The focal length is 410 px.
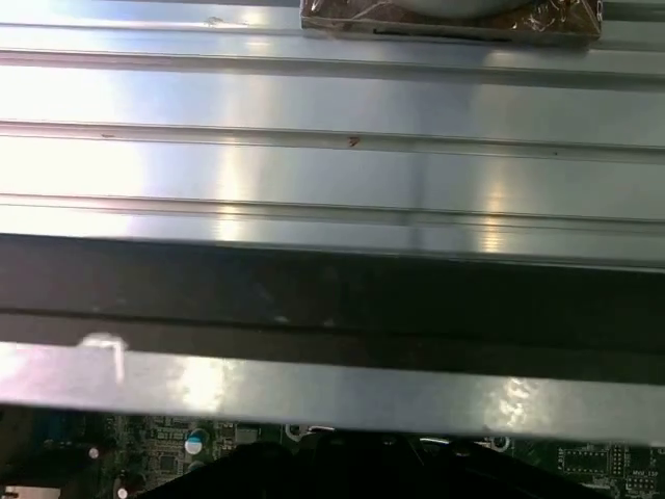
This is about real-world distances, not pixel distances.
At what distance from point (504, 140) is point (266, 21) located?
146 millimetres

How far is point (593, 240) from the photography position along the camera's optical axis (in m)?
0.214

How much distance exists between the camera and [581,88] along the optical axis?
22.2 cm

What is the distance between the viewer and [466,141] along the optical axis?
0.222 m

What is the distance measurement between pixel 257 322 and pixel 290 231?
0.582 ft

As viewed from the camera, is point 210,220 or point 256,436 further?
point 210,220

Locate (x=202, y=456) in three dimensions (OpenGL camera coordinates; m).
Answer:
(-0.060, -0.095, -0.192)

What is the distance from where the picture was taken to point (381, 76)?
225 millimetres

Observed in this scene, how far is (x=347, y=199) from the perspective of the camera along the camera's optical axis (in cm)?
22.2

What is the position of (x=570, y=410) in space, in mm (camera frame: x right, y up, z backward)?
(27, -17, -45)

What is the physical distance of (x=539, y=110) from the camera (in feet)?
0.727

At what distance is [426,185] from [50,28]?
0.222 metres

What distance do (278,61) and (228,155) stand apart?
0.058 metres

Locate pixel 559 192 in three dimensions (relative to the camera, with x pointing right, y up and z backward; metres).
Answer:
(0.122, 0.034, -0.219)

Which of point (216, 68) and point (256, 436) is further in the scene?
point (216, 68)

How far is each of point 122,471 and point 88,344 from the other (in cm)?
18.6

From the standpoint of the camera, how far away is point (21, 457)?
17.6 centimetres

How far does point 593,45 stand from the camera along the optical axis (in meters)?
0.224

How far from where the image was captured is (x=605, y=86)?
22.1 cm

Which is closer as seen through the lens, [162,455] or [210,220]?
[162,455]

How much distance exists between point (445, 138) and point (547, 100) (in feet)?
0.195
